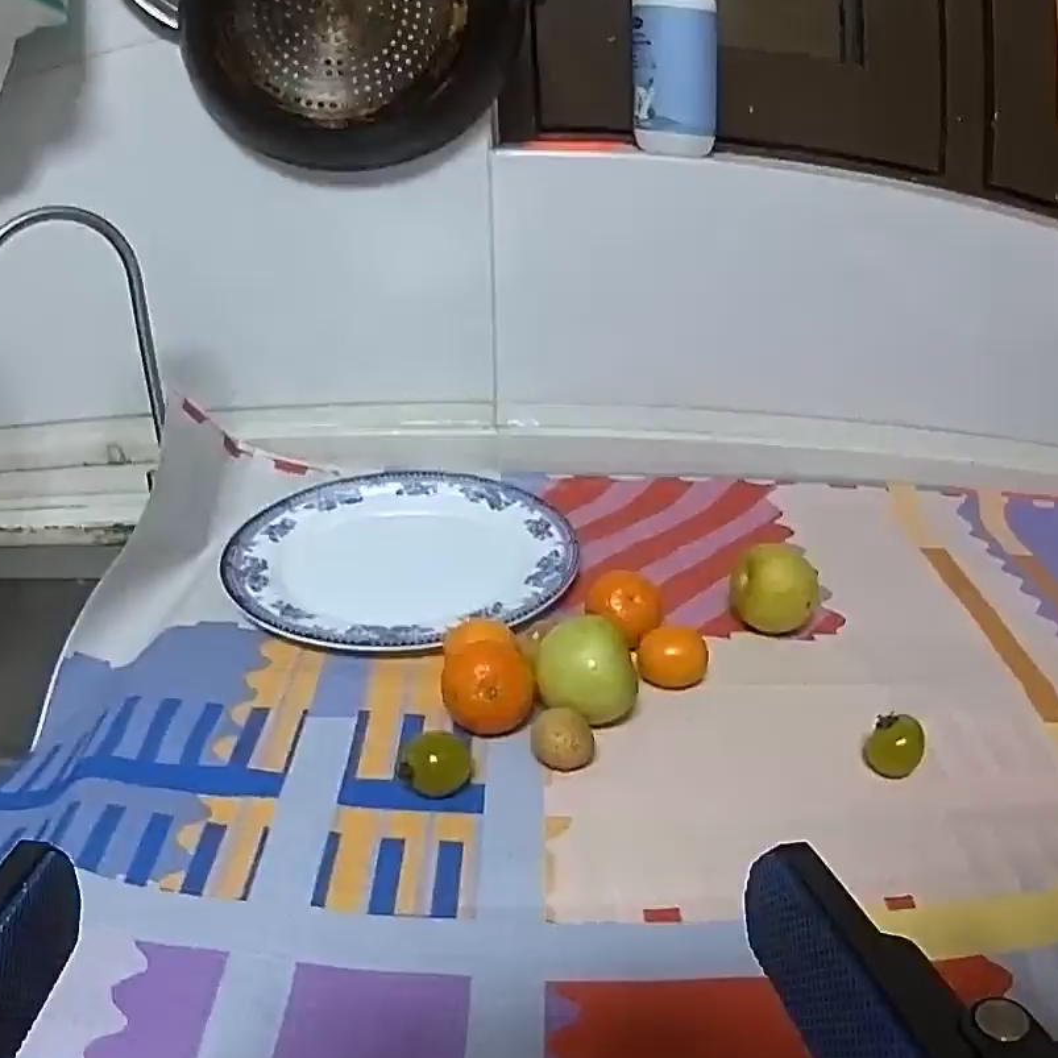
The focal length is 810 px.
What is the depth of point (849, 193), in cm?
45.1
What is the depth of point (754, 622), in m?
0.416
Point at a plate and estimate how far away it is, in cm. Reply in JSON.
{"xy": [381, 559], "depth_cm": 50.6}
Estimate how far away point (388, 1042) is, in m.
0.240
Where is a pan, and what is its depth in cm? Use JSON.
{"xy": [373, 53], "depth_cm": 41.0}
